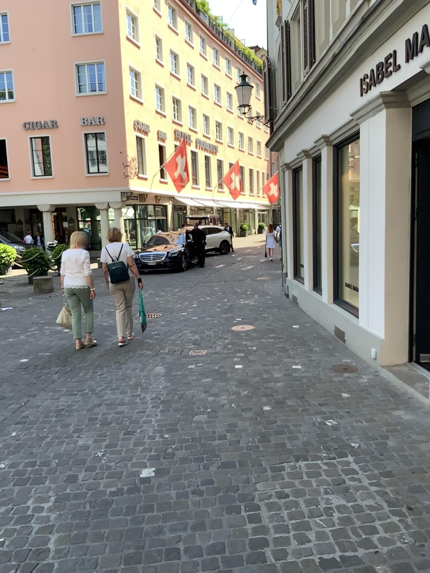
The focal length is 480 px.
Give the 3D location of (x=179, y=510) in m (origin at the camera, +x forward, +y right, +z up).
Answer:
(2.67, -0.20, -1.26)

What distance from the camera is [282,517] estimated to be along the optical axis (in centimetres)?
255

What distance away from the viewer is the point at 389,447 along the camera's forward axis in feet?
10.5

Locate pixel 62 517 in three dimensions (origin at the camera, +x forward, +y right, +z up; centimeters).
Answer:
(269, -86, -130)

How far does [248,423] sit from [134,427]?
905 millimetres

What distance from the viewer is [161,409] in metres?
4.15

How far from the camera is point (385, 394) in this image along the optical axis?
13.6ft

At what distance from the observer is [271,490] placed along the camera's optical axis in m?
2.80

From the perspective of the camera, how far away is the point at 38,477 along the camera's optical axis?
3.14 m

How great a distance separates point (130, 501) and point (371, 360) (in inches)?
122

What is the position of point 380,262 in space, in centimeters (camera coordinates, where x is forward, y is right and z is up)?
(474, 163, 23)

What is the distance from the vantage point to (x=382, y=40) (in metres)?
4.28

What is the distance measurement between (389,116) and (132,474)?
3.77m

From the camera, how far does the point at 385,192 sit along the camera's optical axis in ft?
15.1

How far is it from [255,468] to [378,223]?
9.18ft

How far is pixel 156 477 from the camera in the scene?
3.04m

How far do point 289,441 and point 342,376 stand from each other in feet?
4.84
